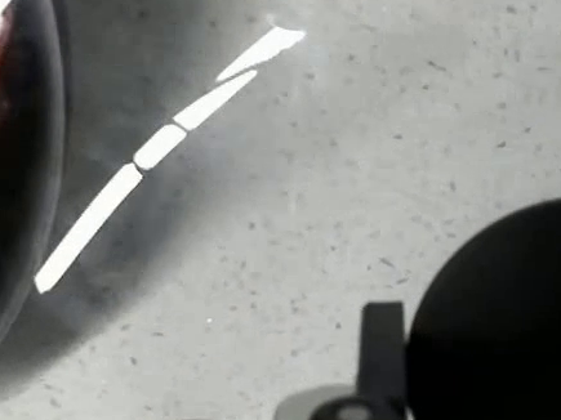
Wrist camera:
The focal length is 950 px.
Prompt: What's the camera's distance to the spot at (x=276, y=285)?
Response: 13.3 in

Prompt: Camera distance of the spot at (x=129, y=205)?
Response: 13.0 in

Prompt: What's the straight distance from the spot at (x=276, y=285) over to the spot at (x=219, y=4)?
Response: 3.9 in

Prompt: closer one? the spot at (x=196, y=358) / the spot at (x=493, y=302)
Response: The spot at (x=493, y=302)

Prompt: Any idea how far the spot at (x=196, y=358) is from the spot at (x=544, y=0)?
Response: 6.9 in

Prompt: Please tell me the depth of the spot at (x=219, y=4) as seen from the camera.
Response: 12.0 in

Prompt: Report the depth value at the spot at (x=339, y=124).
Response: 12.4 in

